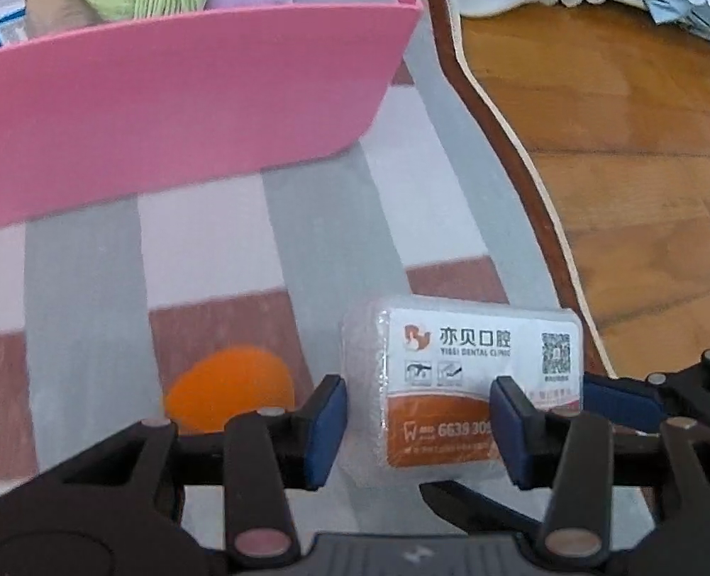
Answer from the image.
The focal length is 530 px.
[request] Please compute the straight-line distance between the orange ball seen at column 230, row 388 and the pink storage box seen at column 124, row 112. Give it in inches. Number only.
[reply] 4.8
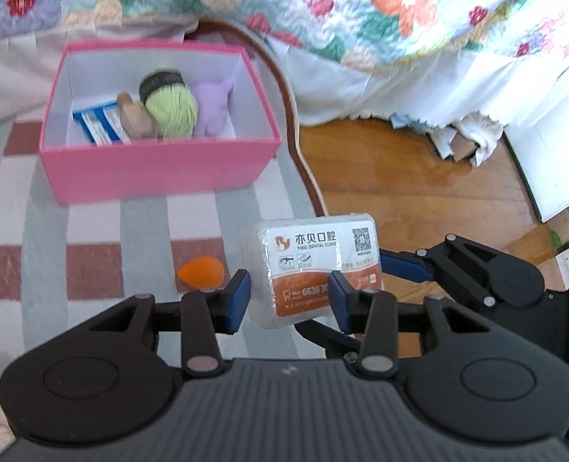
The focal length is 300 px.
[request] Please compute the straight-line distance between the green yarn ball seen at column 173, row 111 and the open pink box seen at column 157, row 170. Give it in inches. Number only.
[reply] 3.9
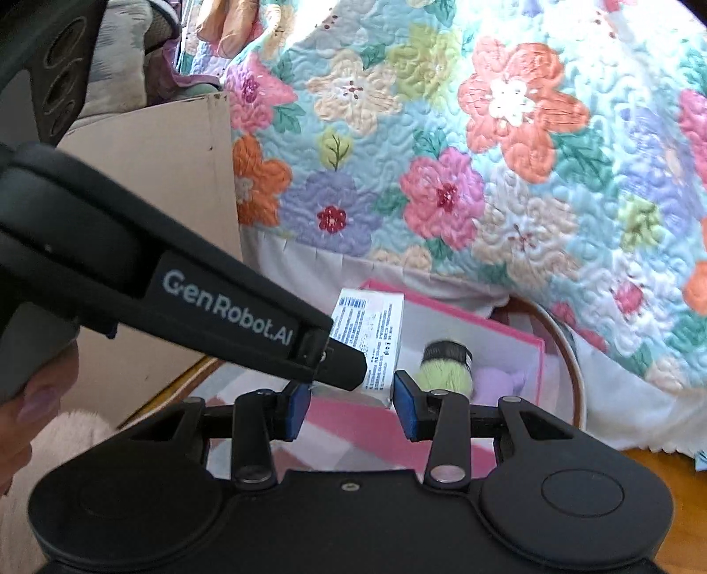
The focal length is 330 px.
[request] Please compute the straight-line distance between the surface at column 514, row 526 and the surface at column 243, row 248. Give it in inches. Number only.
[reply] 23.1
